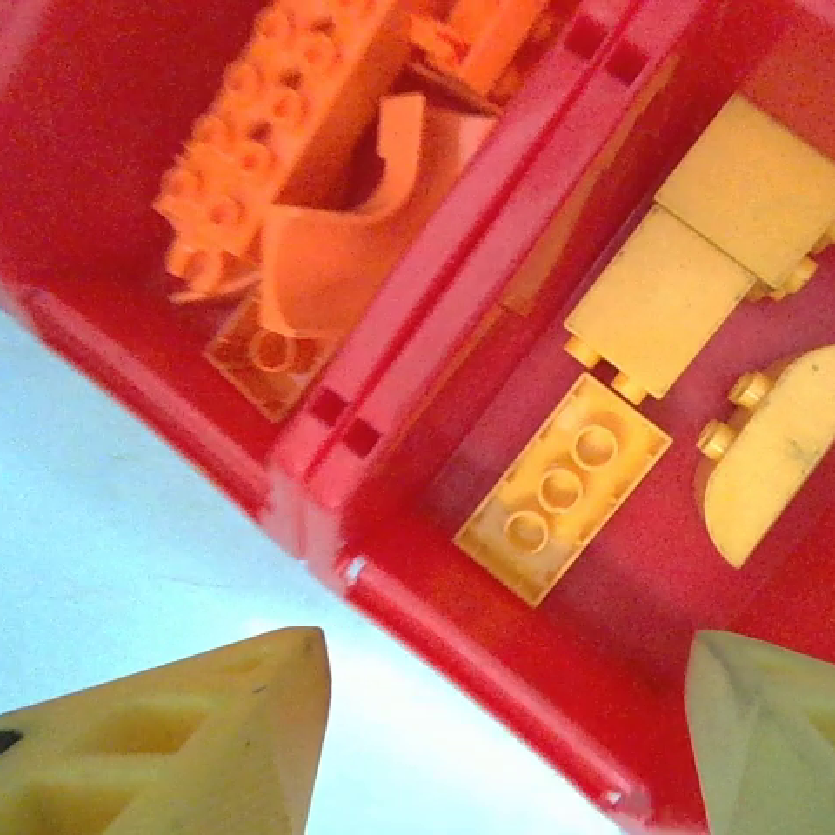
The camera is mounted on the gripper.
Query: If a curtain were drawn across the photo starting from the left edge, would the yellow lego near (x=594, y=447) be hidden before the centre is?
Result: no
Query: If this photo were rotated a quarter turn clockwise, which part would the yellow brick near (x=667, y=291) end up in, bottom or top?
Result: bottom
